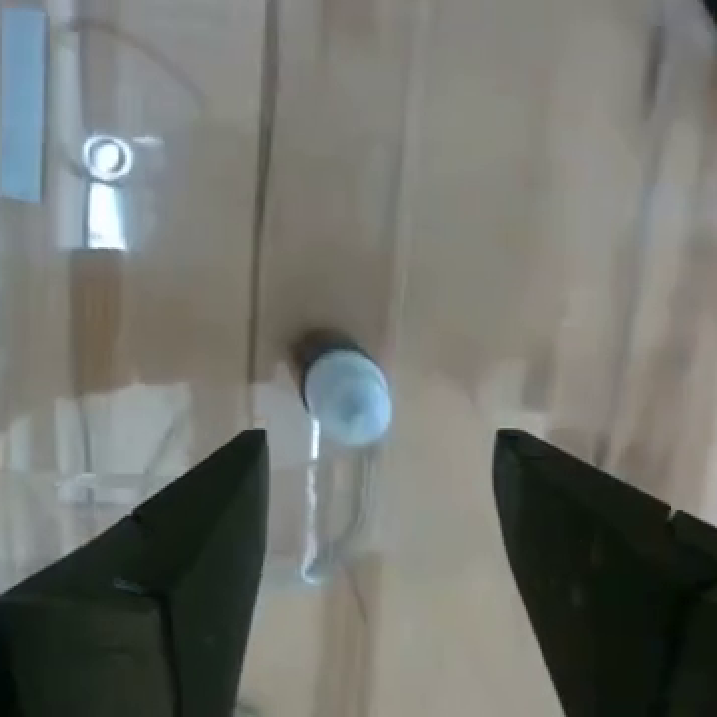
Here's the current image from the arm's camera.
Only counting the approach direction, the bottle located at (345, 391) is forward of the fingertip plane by 4 cm.
